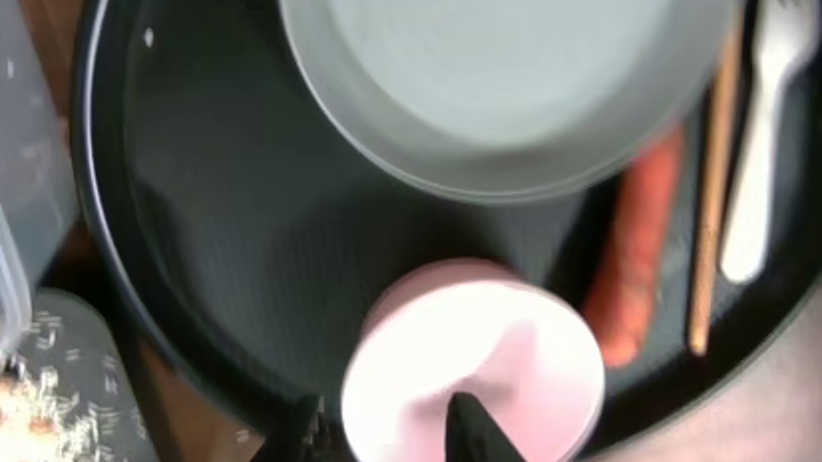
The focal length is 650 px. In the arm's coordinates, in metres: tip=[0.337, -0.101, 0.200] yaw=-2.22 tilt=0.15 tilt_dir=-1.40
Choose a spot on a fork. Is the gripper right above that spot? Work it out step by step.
Fork: at (787, 34)
Going straight down, the gripper lands at: (346, 131)
Gap right in the picture ≈ 0.193 m
Gap up in the picture ≈ 0.037 m
Picture right, in the arm's axes = (cos(yaw), sin(yaw)) = (cos(-2.22), sin(-2.22)) = (-0.605, -0.797)
Picture up, in the arm's axes = (-sin(yaw), cos(yaw)) = (0.797, -0.605)
Move = gap right × picture right + gap up × picture up = 0.193 × (-0.605, -0.797) + 0.037 × (0.797, -0.605) = (-0.087, -0.176) m
Target = tip + move = (0.337, -0.101) + (-0.087, -0.176) = (0.250, -0.277) m
Length of the move = √((-0.087)² + (-0.176)²) = 0.196 m
Lined up (within 0.02 m)? 0.196 ≥ 0.02, so no
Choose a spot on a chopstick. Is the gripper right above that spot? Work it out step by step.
Chopstick: at (731, 56)
Going straight down, the gripper lands at: (346, 131)
Gap right in the picture ≈ 0.172 m
Gap up in the picture ≈ 0.028 m
Picture right, in the arm's axes = (cos(yaw), sin(yaw)) = (cos(-2.22), sin(-2.22)) = (-0.605, -0.797)
Picture up, in the arm's axes = (-sin(yaw), cos(yaw)) = (0.797, -0.605)
Move = gap right × picture right + gap up × picture up = 0.172 × (-0.605, -0.797) + 0.028 × (0.797, -0.605) = (-0.082, -0.154) m
Target = tip + move = (0.337, -0.101) + (-0.082, -0.154) = (0.255, -0.255) m
Length of the move = √((-0.082)² + (-0.154)²) = 0.174 m
Lined up (within 0.02 m)? 0.174 ≥ 0.02, so no
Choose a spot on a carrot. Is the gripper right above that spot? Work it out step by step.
Carrot: at (623, 287)
Going straight down, the gripper lands at: (346, 131)
Gap right in the picture ≈ 0.129 m
Gap up in the picture ≈ -0.077 m
Picture right, in the arm's axes = (cos(yaw), sin(yaw)) = (cos(-2.22), sin(-2.22)) = (-0.605, -0.797)
Picture up, in the arm's axes = (-sin(yaw), cos(yaw)) = (0.797, -0.605)
Move = gap right × picture right + gap up × picture up = 0.129 × (-0.605, -0.797) + (-0.077) × (0.797, -0.605) = (-0.139, -0.056) m
Target = tip + move = (0.337, -0.101) + (-0.139, -0.056) = (0.198, -0.157) m
Length of the move = √((-0.139)² + (-0.056)²) = 0.150 m
Lined up (within 0.02 m)? 0.150 ≥ 0.02, so no
